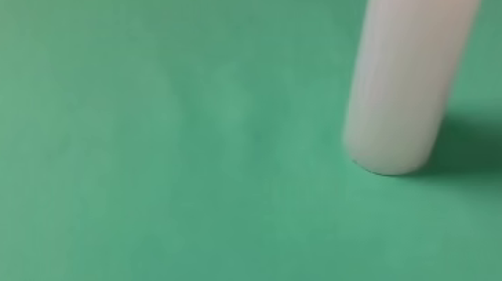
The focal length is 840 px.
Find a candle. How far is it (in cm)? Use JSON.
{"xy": [415, 46], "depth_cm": 35.6}
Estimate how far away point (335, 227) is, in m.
0.40
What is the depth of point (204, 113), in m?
0.45
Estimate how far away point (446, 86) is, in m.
0.38
